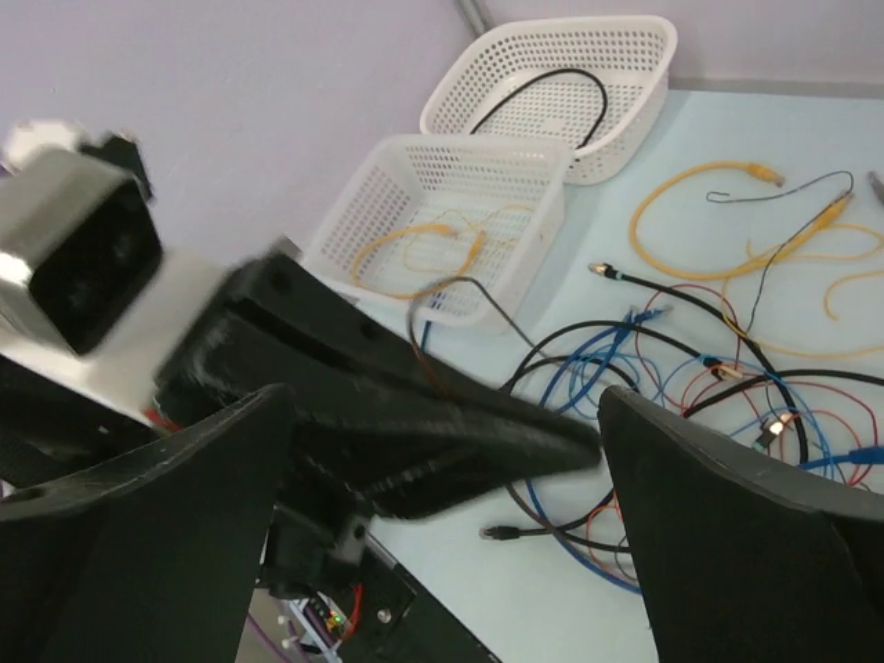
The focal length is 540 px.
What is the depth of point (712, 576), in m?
0.087
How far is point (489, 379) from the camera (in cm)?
65.9
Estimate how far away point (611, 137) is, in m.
0.625
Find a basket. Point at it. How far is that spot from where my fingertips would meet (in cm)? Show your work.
Where the fingertips would meet: pixel (443, 395), depth ≈ 14.9 cm
Basket: pixel (495, 187), depth ≈ 76.8 cm
Forward = object depth − fingertip depth = 76.8 − 14.9 = 61.9 cm
Right of the fingertips ≈ 6.8 cm
Down from the fingertips ≈ -22.7 cm
Straight-line distance = √(forward² + right² + down²) = √(61.9² + 6.8² + (-22.7)²) = 66.3 cm
